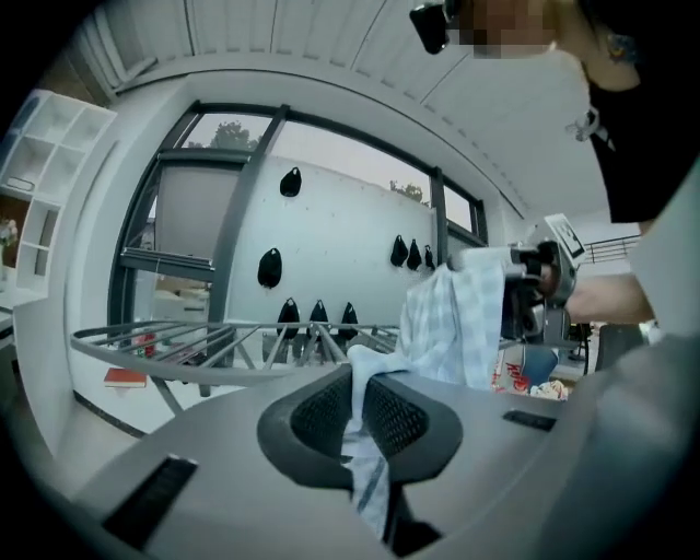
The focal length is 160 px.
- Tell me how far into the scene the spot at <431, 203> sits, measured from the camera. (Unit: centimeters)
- 157.4 centimeters
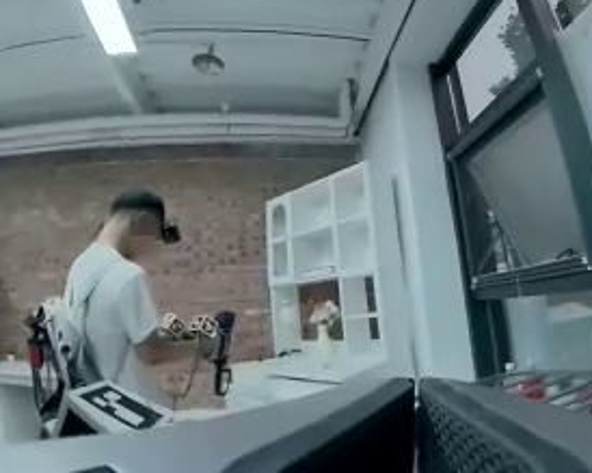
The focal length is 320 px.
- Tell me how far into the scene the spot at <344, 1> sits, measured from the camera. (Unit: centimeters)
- 180.0 centimeters
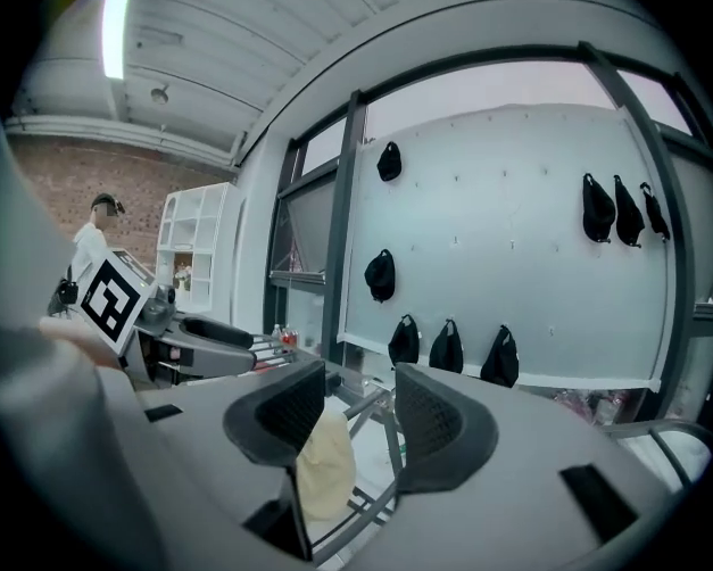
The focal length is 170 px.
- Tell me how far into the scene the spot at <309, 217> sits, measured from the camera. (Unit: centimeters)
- 134.2 centimeters
